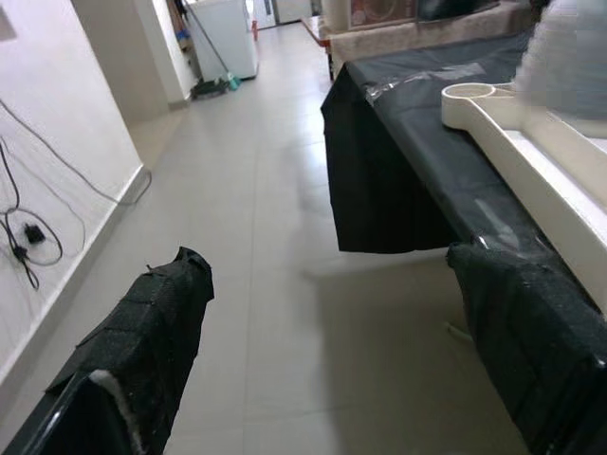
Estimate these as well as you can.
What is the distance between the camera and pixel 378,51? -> About 1079 millimetres from the camera.
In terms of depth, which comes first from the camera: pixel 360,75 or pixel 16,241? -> The nearer one is pixel 360,75.
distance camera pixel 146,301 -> Somewhere near 75 millimetres.
